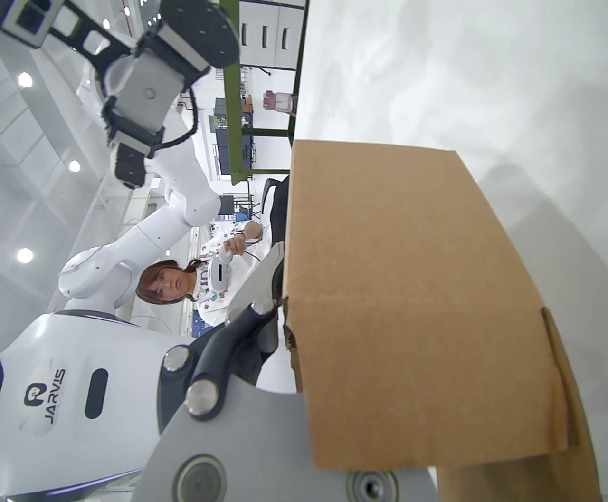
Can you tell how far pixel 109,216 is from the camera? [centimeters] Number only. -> 493.4
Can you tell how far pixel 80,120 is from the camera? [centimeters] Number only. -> 419.4
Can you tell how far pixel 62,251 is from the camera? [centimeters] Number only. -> 388.6
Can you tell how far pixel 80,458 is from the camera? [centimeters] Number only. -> 26.7
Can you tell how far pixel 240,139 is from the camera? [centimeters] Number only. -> 84.2
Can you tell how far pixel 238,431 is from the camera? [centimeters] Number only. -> 5.1
